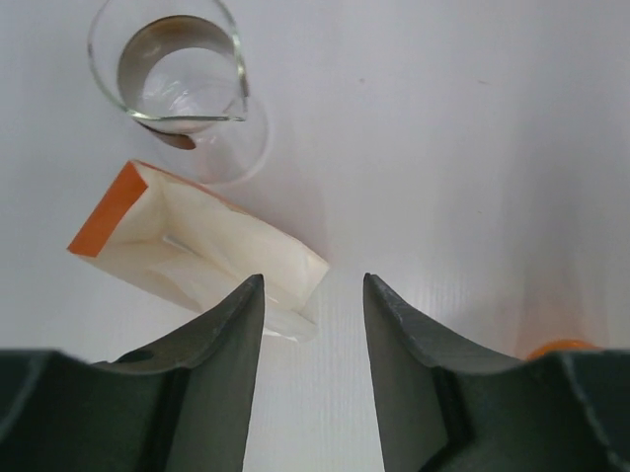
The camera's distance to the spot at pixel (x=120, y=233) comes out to nineteen centimetres.
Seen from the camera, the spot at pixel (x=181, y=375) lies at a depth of six centimetres.
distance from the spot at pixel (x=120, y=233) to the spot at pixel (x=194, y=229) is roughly four centimetres
